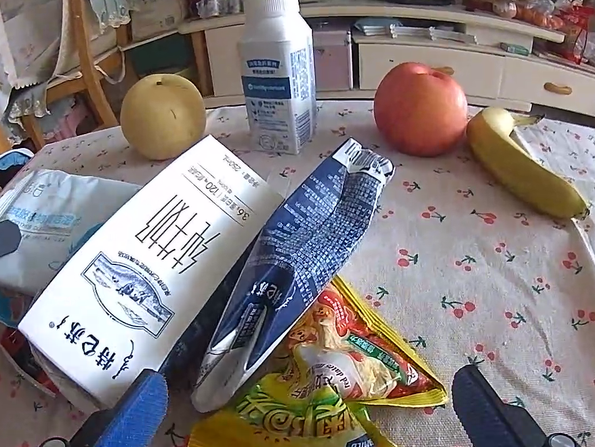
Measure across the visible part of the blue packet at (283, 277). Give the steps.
Actual size ≈ 2.9 cm
Edges: (249, 252), (314, 300)
Apparent size = √((314 − 249)² + (300 − 252)²) = 81 px
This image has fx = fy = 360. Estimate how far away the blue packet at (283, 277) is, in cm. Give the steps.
Distance from the camera = focal length × actual size / apparent size = 360 × 2.9 / 81 = 12.9 cm
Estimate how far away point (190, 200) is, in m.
0.152
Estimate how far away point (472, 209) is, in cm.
21.7
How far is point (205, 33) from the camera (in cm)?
103.8
